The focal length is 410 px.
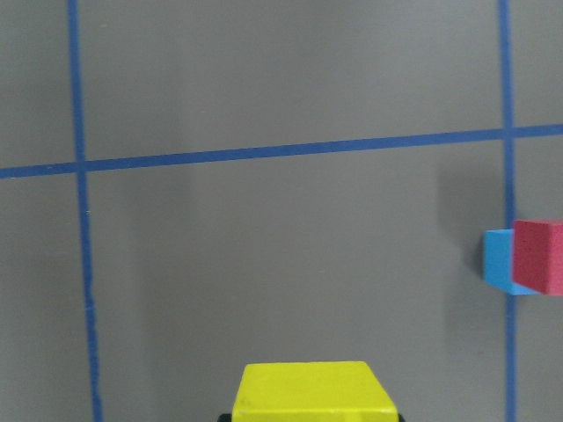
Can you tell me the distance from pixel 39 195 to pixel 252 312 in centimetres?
23.8

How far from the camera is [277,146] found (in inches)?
15.32

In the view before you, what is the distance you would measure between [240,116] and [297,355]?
0.239 metres

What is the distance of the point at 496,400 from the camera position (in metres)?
0.398

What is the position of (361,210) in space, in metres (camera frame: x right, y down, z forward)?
(0.077, -0.002, 0.391)

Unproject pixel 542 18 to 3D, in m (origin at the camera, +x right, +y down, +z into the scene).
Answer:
(0.241, -0.181, 0.375)

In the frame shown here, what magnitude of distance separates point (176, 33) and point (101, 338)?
0.305 meters

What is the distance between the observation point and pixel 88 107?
392 mm

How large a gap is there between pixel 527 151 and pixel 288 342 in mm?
292

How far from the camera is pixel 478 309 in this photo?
393 mm

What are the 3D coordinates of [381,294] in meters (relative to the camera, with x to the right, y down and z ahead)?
(0.097, 0.079, 0.395)

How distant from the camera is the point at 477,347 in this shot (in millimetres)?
395

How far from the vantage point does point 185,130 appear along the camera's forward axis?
391 mm

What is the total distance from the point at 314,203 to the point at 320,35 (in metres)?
0.158

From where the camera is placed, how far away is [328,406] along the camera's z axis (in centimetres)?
13.2

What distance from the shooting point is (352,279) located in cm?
39.5

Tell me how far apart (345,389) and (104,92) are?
1.181 feet

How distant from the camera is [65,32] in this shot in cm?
38.9
